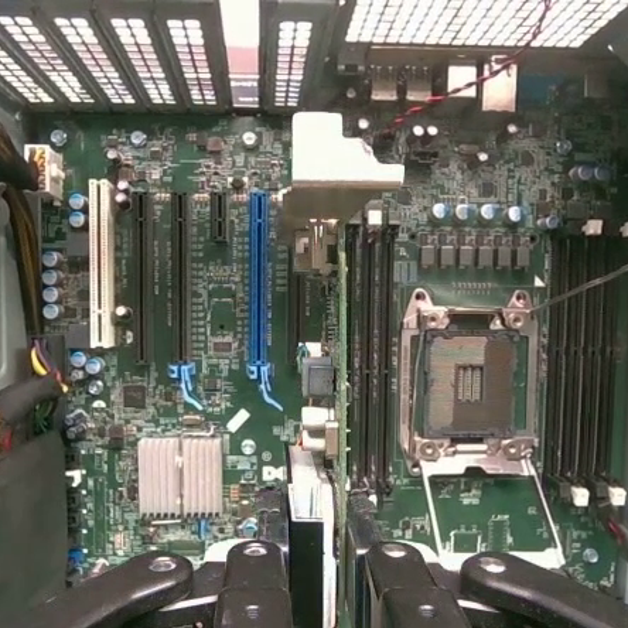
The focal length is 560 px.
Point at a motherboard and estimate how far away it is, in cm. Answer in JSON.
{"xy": [202, 328], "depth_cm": 29.9}
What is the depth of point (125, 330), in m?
0.30
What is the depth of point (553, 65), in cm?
27.7
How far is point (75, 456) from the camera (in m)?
0.30
